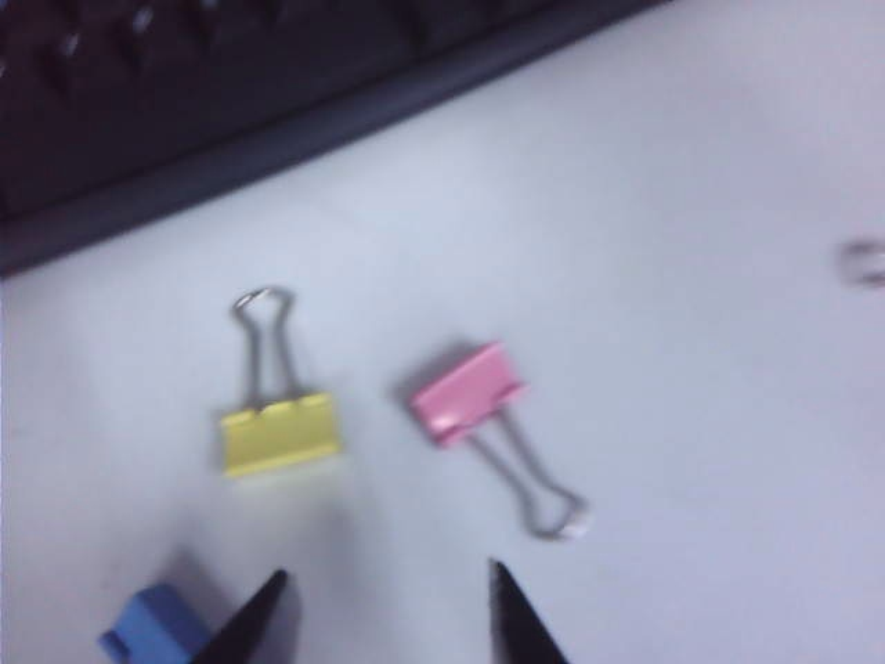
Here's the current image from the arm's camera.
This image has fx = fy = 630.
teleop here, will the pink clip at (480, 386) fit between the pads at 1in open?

Yes

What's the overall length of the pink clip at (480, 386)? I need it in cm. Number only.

2.6

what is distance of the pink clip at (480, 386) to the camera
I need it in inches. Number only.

5.9

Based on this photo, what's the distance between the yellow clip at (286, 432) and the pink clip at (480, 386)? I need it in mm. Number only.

46

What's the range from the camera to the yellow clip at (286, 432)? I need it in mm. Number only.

144

